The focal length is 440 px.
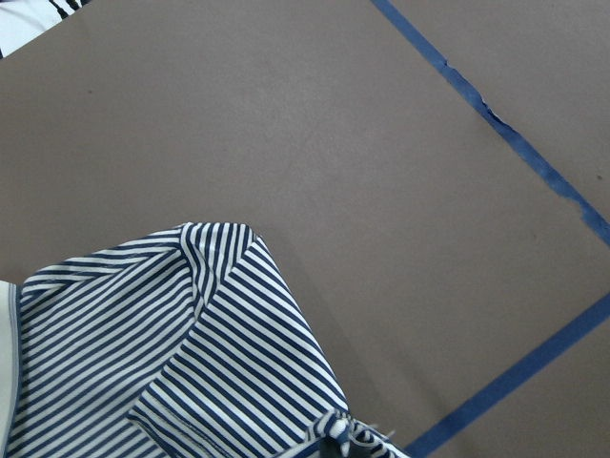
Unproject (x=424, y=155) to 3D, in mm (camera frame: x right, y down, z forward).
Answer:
(77, -47, 287)

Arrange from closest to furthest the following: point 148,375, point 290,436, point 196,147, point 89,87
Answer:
point 290,436, point 148,375, point 196,147, point 89,87

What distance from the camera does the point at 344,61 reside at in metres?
0.316

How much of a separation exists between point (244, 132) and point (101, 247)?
0.124 m

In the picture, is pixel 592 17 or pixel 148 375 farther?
pixel 592 17

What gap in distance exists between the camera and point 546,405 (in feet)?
0.771

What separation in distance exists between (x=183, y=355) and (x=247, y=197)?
10.6 centimetres

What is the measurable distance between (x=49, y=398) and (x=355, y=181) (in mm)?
231

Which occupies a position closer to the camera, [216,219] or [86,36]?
[216,219]

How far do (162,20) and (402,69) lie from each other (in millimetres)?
193

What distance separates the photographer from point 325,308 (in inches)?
10.44

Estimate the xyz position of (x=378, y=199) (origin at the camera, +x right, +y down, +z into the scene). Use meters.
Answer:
(0.046, -0.018, 0.282)

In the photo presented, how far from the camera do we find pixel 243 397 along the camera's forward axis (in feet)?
0.802

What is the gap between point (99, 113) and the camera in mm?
328

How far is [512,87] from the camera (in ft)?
0.962

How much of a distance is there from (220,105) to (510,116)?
0.648 feet

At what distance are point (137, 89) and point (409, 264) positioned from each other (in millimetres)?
236

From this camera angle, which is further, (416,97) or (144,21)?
(144,21)

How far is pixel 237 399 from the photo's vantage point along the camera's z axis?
0.802 ft

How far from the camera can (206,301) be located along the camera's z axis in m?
0.265

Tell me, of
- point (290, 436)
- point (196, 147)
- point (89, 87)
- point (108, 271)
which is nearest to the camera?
point (290, 436)

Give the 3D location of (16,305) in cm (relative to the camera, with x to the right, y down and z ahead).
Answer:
(-18.3, 5.0, 27.8)

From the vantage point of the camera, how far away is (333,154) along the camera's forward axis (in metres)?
0.295
